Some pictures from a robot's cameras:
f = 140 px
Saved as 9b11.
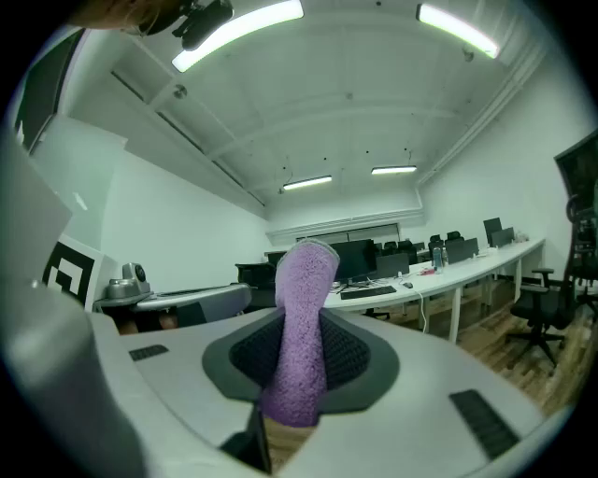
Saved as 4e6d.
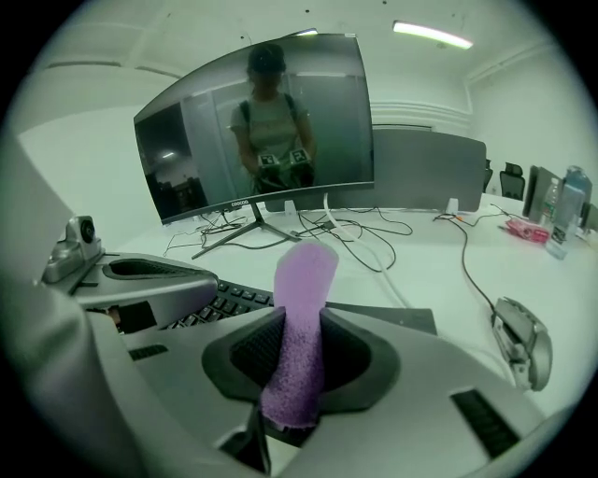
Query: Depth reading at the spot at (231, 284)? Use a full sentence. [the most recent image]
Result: In camera coordinates, the spot at (231, 284) has a depth of 0.18 meters.
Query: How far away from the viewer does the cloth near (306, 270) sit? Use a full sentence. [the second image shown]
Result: Looking through the camera, the cloth near (306, 270) is about 0.12 meters away.
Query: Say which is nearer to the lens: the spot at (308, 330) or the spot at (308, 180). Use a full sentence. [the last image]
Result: For the spot at (308, 330) versus the spot at (308, 180), closer to the camera is the spot at (308, 330).
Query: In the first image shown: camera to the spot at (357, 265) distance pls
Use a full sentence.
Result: Seen from the camera, the spot at (357, 265) lies at a depth of 1.30 meters.
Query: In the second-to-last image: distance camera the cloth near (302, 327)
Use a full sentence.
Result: The estimated depth of the cloth near (302, 327) from the camera is 0.09 meters.
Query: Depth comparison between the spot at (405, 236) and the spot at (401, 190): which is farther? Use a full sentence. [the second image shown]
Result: Measured from the camera, the farther of the spot at (405, 236) and the spot at (401, 190) is the spot at (401, 190).
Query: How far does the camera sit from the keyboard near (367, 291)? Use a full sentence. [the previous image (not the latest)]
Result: Measured from the camera, the keyboard near (367, 291) is 1.05 meters away.
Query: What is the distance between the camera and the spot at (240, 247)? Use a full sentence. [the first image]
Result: From the lens, the spot at (240, 247) is about 3.22 meters away.
